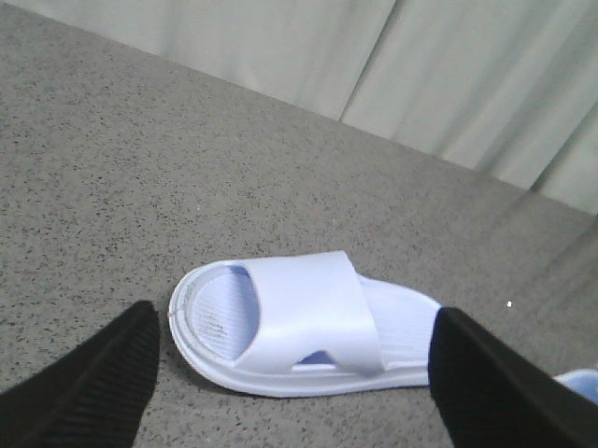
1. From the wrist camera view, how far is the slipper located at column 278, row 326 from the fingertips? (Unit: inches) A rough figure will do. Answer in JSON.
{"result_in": 7}
